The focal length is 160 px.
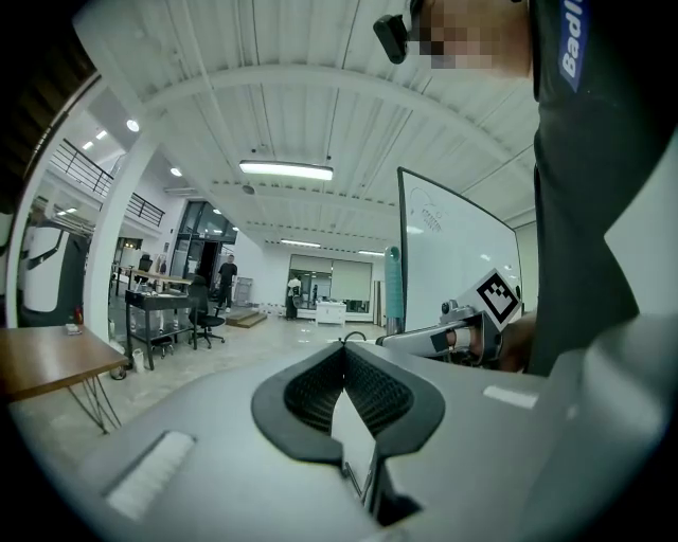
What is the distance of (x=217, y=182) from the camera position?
229.0 cm

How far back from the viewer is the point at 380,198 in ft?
8.82

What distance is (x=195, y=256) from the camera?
17.906ft

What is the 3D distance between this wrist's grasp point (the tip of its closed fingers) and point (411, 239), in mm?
524

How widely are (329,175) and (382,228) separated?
8.141ft

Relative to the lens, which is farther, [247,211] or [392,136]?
[247,211]

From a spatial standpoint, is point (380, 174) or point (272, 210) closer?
point (380, 174)

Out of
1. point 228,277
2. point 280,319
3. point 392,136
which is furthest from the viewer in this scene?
point 280,319

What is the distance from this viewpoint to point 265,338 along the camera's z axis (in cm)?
316.3

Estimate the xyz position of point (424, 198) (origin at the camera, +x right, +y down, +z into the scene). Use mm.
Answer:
(351, -283, 602)

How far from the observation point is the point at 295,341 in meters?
3.29

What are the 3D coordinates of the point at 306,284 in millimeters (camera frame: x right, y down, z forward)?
(-1150, 632, 5215)

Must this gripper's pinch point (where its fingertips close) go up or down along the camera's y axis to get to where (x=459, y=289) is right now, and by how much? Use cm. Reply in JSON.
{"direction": "down", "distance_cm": 5.0}

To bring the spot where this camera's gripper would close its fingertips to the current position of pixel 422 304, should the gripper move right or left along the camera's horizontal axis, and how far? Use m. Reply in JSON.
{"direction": "right", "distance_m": 0.278}

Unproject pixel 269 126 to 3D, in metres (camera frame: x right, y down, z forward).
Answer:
(-0.800, -1.556, 1.356)

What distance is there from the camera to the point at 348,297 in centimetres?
509.7

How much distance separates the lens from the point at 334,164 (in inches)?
78.14

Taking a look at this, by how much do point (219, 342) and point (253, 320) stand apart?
1876 millimetres

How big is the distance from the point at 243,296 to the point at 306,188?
14.473ft

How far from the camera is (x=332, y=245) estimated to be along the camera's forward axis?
15.200ft

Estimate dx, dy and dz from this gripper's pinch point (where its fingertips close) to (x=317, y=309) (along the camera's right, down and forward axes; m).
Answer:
(-0.787, 1.394, 4.937)

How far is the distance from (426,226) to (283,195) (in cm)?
257.0

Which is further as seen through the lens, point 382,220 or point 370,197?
point 382,220

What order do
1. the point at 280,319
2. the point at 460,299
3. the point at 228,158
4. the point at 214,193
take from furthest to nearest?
1. the point at 280,319
2. the point at 214,193
3. the point at 228,158
4. the point at 460,299

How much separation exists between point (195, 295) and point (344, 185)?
3184mm

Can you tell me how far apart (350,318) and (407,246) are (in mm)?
4867

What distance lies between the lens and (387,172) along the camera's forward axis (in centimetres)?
202.5
